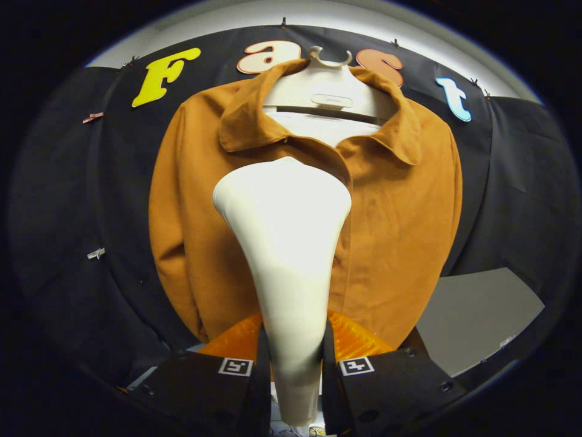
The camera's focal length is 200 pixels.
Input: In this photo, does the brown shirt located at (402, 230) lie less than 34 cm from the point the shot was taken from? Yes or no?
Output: Yes.
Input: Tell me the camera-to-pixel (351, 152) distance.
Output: 19.1 cm.
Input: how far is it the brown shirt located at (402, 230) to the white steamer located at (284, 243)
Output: 17.3 cm.
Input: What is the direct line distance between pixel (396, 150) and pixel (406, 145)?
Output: 2.0 cm.
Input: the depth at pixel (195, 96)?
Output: 19.2 cm.
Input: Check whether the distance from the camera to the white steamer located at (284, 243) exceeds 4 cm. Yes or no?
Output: Yes.
